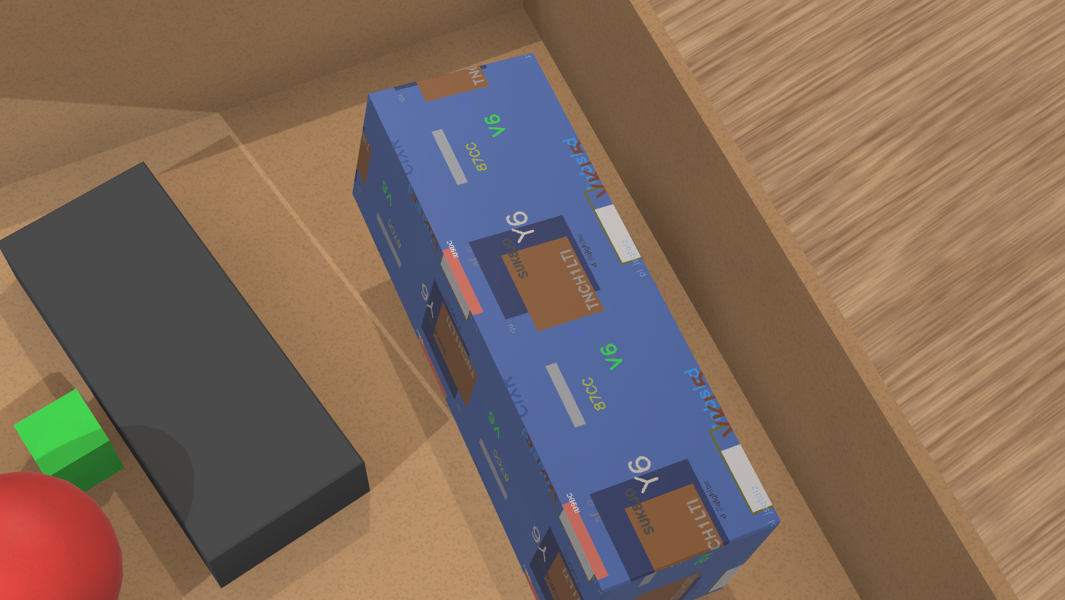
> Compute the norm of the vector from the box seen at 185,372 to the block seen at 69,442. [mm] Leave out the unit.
54
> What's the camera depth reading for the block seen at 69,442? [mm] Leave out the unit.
630
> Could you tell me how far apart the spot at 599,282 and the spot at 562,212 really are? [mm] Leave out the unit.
32
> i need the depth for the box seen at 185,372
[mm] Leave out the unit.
642
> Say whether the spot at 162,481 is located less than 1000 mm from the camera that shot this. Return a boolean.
true
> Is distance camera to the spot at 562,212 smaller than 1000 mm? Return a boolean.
true
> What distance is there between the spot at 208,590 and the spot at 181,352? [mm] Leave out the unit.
97
